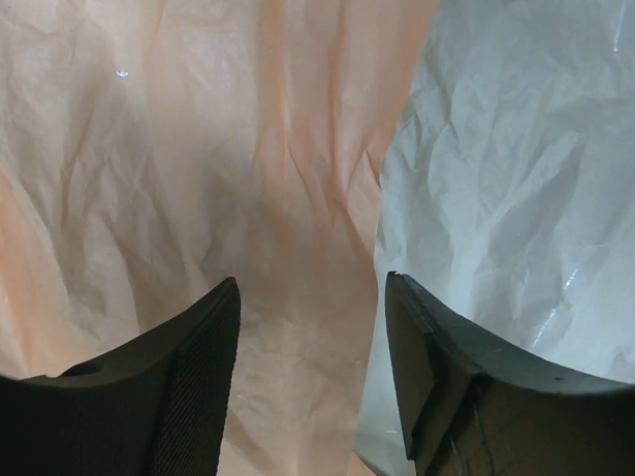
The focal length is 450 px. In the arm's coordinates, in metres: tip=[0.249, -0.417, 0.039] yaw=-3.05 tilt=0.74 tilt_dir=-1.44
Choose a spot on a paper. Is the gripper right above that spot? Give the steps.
Paper: at (135, 127)
Going straight down, the gripper lands at: (318, 281)
Offset right in the image ~ -0.055 m
Offset up in the image ~ 0.051 m
Image right, in the arm's axes = (cos(yaw), sin(yaw)) = (cos(-3.05), sin(-3.05)) = (-0.996, -0.091)
Image up, in the arm's axes = (-sin(yaw), cos(yaw)) = (0.091, -0.996)
Move = offset right * image right + offset up * image up = -0.055 * (-0.996, -0.091) + 0.051 * (0.091, -0.996) = (0.059, -0.046) m
New position = tip + move = (0.249, -0.417) + (0.059, -0.046) = (0.308, -0.463) m
Length of the move = sqrt(0.059**2 + (-0.046)**2) = 0.075 m
Lined up (within 0.02 m)? 0.075 >= 0.02, so no
